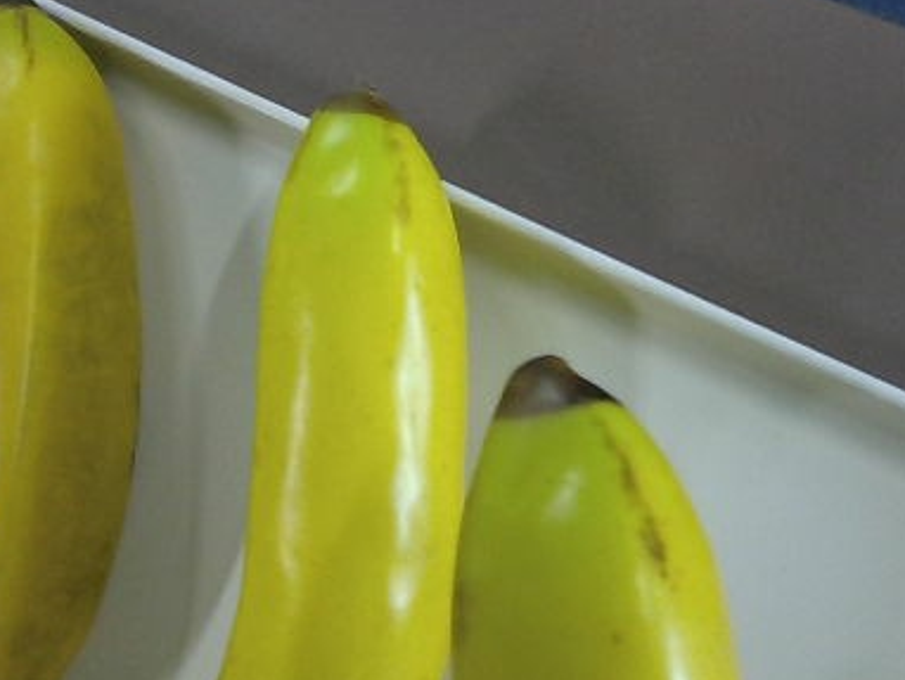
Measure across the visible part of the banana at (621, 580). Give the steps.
Physical span ≈ 3.2 cm
Endpoints: (458, 580), (719, 580)
Span in pixels = 719 - 458 = 261 px
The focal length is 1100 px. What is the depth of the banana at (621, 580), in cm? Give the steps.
Distance = focal length × physical span / span in pixels = 1100 × 3.2 / 261 = 13.5 cm
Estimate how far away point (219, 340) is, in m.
0.248
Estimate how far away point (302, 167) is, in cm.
20.8
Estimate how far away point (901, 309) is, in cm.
21.3
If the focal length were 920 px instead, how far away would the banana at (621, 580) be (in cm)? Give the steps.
Distance = focal length × physical span / span in pixels = 920 × 3.2 / 261 = 11.3 cm
